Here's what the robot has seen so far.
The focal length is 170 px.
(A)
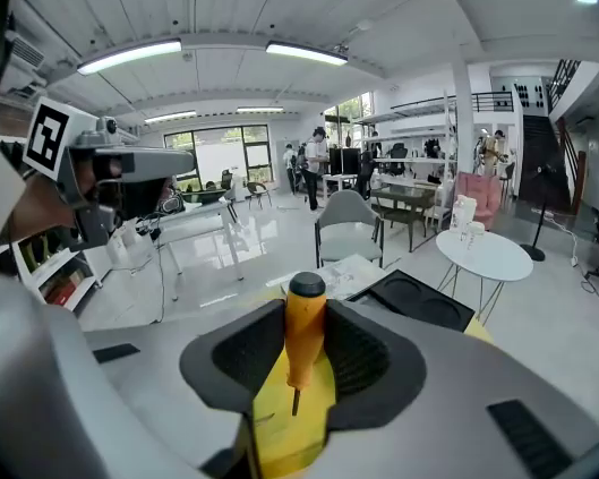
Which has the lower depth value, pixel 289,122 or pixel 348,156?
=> pixel 348,156
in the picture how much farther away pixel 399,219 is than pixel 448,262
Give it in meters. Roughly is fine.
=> 0.4 metres
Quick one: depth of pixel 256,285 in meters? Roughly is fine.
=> 1.7 metres
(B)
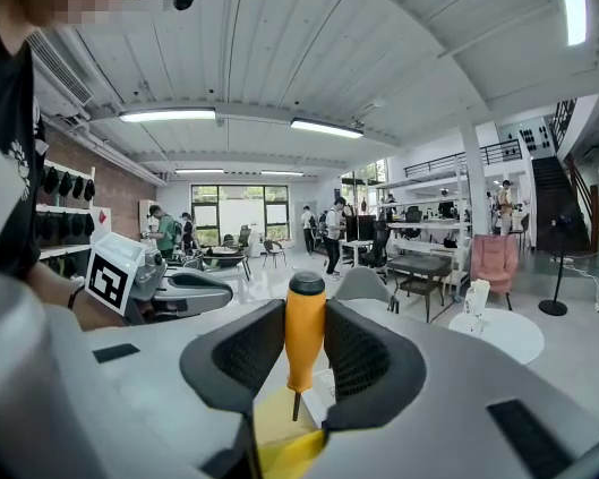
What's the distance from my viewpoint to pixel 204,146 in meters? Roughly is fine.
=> 3.1 metres
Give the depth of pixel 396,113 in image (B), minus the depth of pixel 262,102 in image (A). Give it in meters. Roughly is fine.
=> -1.4 metres
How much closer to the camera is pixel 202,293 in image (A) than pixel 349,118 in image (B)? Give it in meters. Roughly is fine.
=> 0.8 metres
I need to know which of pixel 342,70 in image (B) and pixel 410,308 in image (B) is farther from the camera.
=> pixel 410,308 in image (B)
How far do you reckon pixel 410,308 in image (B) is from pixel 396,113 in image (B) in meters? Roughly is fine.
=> 3.0 metres
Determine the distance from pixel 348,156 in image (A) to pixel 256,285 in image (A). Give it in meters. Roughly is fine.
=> 2.5 metres
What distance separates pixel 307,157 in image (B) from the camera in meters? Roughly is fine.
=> 4.3 metres
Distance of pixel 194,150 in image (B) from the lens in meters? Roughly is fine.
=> 3.2 metres
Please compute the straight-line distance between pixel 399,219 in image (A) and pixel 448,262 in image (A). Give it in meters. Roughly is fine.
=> 0.8 metres
